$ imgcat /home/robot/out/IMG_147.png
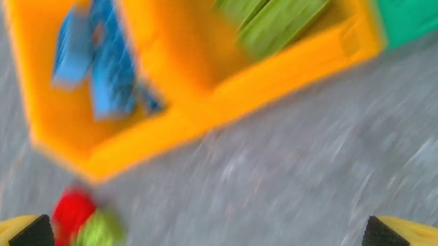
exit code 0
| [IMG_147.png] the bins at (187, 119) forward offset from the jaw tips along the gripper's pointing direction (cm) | 13.2 |
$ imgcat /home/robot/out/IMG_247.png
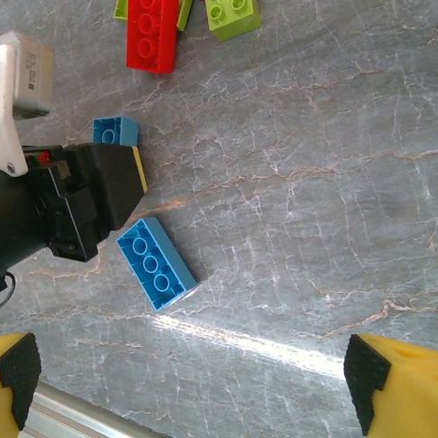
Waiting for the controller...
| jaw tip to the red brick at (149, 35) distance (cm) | 23.6 |
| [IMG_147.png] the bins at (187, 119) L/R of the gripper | left |
